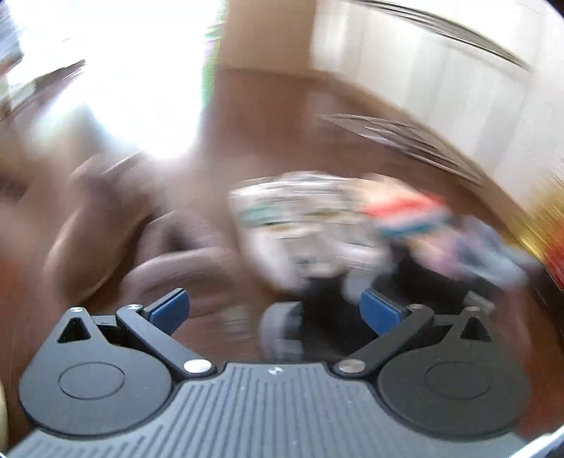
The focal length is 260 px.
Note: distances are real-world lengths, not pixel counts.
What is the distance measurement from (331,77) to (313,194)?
1133mm

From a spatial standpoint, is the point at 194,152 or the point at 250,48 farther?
the point at 250,48

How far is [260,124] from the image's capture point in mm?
789

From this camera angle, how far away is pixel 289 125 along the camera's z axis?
80.4 centimetres

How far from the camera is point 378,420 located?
38mm

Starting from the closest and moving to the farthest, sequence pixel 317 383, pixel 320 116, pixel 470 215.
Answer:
pixel 317 383 → pixel 470 215 → pixel 320 116

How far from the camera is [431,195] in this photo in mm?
606

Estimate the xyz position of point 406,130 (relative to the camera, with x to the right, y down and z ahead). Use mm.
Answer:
(472, -374, 847)

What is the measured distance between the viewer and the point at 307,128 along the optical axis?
0.799m

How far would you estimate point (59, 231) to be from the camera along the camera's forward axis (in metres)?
0.405

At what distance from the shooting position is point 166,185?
52.8 cm

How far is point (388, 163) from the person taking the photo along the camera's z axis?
69.4 centimetres

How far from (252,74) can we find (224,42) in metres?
0.345

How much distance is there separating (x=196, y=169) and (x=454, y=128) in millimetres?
781

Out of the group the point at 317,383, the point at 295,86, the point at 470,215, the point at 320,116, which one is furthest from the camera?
the point at 295,86

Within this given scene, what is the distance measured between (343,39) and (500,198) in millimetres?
1029

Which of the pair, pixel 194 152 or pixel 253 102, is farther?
pixel 253 102

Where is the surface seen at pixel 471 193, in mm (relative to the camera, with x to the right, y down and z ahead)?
(590, -114, 649)

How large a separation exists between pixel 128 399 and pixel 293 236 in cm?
33.2

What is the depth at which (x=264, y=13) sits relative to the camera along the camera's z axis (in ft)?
3.866

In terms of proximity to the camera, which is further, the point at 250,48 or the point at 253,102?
the point at 250,48

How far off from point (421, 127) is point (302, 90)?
0.620 m

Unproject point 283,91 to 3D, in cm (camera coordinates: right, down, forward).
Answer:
(2.1, -64.5, 110.5)
